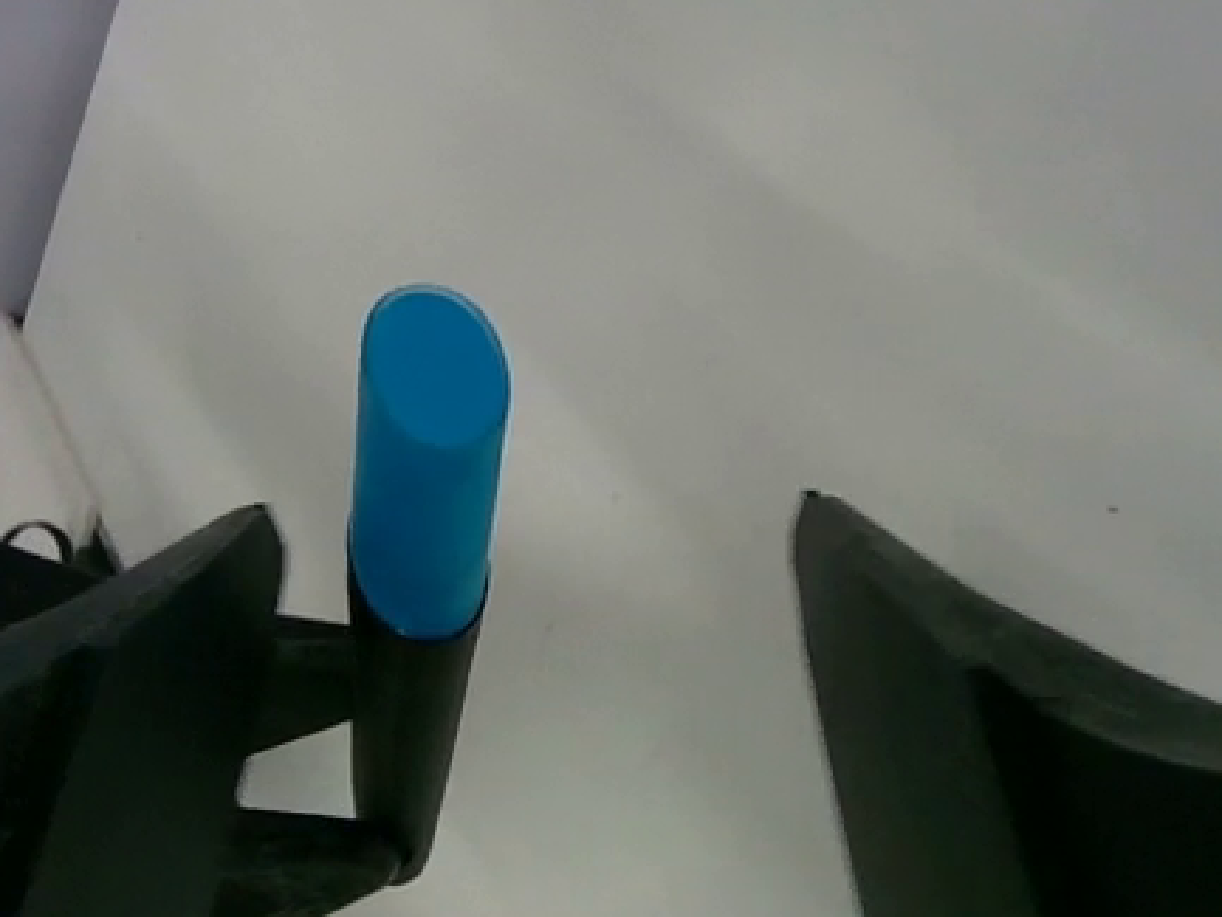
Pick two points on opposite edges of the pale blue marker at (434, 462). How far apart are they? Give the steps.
Actual size ≈ 1.5 cm
Edge pixels: (357, 458), (498, 466)
Apparent size = √((498 − 357)² + (466 − 458)²) = 141 px
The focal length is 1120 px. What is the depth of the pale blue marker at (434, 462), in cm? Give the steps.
Distance = focal length × actual size ÷ apparent size = 1120 × 1.5 ÷ 141 = 11.9 cm
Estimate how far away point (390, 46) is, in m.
0.407
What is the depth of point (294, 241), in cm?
44.9
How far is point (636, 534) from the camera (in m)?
0.315
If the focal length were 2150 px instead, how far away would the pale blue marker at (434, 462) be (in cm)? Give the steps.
Distance = focal length × actual size ÷ apparent size = 2150 × 1.5 ÷ 141 = 22.9 cm
